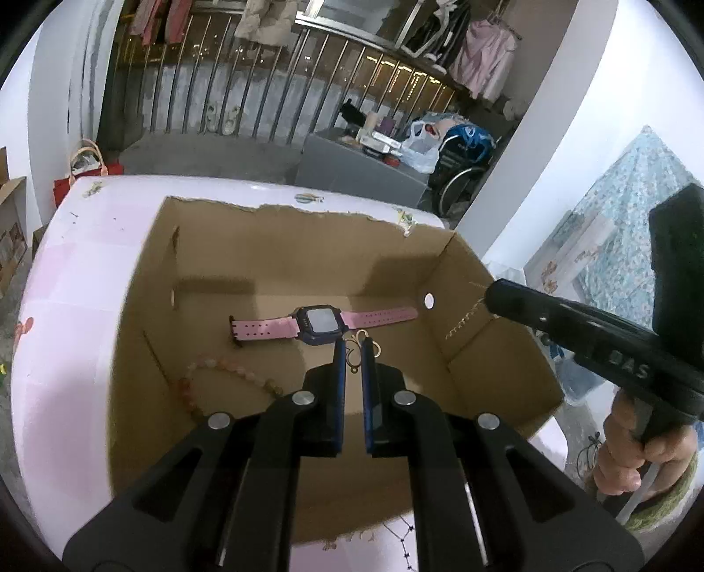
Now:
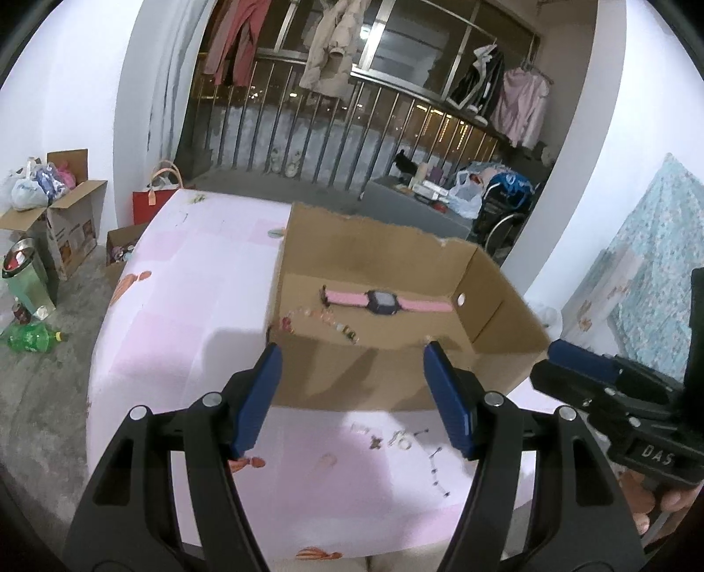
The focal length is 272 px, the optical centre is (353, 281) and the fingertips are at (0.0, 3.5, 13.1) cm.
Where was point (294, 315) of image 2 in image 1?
[194, 370]
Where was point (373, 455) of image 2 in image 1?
[328, 556]
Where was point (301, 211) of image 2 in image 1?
[184, 208]
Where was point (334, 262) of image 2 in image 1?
[247, 271]
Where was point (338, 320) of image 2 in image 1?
[256, 370]
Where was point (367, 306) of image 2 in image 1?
[297, 338]
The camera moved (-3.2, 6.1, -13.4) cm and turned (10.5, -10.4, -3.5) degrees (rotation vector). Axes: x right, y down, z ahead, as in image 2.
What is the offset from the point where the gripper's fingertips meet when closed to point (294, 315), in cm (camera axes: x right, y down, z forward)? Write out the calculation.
Match in image 1: (194, 370)
Lens distortion: too large to triangulate
Depth by eye ≈ 33.2 cm
Right of the camera ≈ -7.4 cm
Down from the camera ≈ 4.3 cm
From the fingertips = (right, down, depth) − fingertips = (-7.4, 4.3, 33.2) − (0.0, 3.5, 13.1) = (-7.4, 0.8, 20.1) cm
Between the fingers? no
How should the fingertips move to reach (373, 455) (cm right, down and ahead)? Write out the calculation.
Match in image 1: (328, 556)
Lens distortion: too large to triangulate
Depth by eye ≈ 22.0 cm
Right of the camera ≈ 1.9 cm
Down from the camera ≈ 16.6 cm
From the fingertips = (right, down, depth) − fingertips = (1.9, 16.6, 22.0) − (0.0, 3.5, 13.1) = (1.9, 13.1, 8.9) cm
Between the fingers? no
